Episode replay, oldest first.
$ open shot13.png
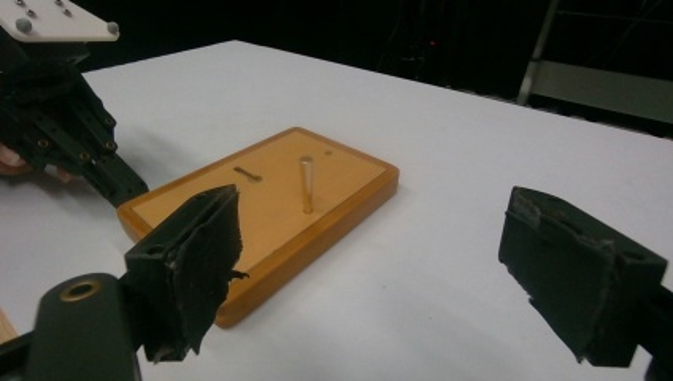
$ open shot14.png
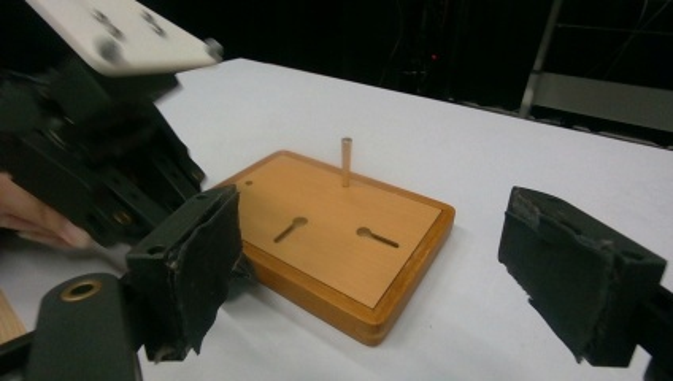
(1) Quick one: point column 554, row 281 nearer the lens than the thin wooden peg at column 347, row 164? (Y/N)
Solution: Y
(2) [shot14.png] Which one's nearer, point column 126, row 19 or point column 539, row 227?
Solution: point column 539, row 227
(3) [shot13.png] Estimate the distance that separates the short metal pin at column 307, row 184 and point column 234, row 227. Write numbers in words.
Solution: six inches
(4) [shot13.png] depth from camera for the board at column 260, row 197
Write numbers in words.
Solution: nine inches
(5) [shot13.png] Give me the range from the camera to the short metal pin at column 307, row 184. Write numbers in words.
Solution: nine inches
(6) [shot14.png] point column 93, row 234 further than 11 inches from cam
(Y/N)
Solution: N
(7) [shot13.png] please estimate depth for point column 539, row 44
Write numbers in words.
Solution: sixty-four inches
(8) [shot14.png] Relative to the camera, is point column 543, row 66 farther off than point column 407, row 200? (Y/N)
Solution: Y
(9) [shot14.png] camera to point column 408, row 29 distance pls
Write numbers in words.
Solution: seventy-one inches
